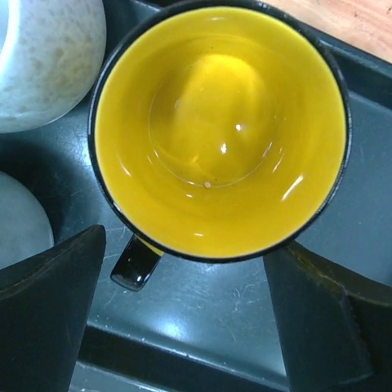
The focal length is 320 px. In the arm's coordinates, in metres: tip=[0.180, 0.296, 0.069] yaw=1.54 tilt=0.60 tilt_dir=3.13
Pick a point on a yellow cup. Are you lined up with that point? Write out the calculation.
Yellow cup: at (219, 131)
Going straight down, the gripper lands at: (187, 202)
Offset right in the image ≈ 0.016 m
Offset up in the image ≈ 0.048 m
Image right, in the arm's axes = (cos(yaw), sin(yaw)) = (cos(1.54), sin(1.54)) = (0.031, 1.000)
Image up, in the arm's axes = (-sin(yaw), cos(yaw)) = (-1.000, 0.031)
Move = offset right × image right + offset up × image up = 0.016 × (0.031, 1.000) + 0.048 × (-1.000, 0.031) = (-0.048, 0.017) m
Goal = tip + move = (0.180, 0.296) + (-0.048, 0.017) = (0.132, 0.313) m
Length of the move = √((-0.048)² + 0.017²) = 0.051 m
Lined up (within 0.02 m)? 0.051 ≥ 0.02, so no
